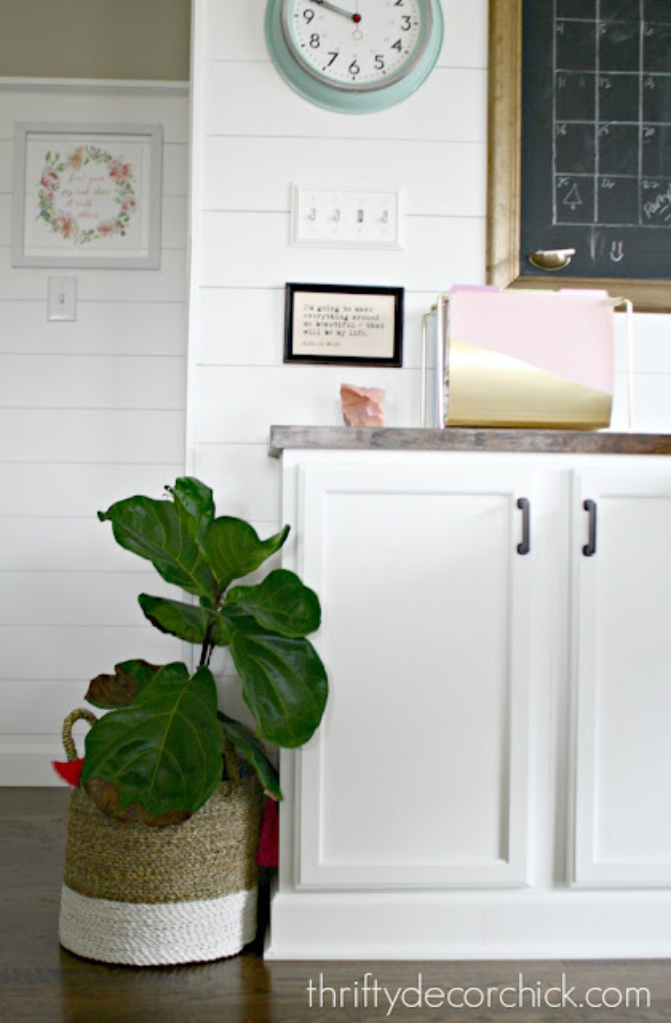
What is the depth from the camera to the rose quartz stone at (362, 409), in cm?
189.0
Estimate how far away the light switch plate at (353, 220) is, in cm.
199.1
